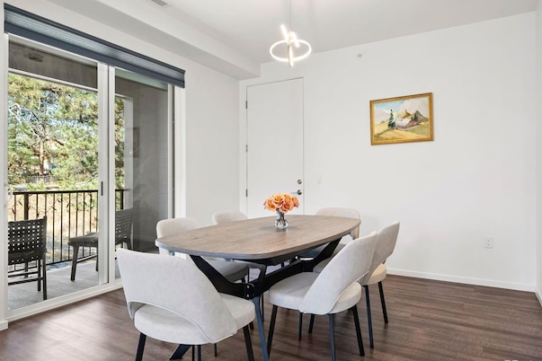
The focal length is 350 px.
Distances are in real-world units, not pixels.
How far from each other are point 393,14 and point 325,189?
212cm

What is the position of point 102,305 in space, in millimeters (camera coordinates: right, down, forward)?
(-1481, 1106, 3097)

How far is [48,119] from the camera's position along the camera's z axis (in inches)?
122

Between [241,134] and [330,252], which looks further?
[241,134]

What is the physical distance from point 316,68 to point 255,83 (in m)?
0.95

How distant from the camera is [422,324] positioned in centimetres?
261

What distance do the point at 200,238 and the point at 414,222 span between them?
9.09ft

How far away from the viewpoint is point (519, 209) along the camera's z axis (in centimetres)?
347

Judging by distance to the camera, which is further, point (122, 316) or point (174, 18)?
point (174, 18)

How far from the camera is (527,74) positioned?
3.43 meters

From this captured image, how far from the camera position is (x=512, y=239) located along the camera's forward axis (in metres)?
3.50

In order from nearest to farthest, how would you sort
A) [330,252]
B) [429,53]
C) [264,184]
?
[330,252] < [429,53] < [264,184]

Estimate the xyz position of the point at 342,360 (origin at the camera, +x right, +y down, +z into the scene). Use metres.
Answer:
(0.44, 1.09, 2.11)

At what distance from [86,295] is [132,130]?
1.72m

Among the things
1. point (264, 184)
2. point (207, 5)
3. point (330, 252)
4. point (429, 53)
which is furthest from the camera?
point (264, 184)

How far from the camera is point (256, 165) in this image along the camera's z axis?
504 centimetres

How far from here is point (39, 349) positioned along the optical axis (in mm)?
2283

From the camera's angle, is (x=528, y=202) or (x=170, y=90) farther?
(x=170, y=90)

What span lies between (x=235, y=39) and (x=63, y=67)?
6.06 feet

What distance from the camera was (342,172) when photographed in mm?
4392

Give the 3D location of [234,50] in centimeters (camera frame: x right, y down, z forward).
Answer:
(-47, -164, 442)

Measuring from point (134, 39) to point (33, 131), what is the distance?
4.36 ft

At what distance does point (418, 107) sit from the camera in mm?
3917
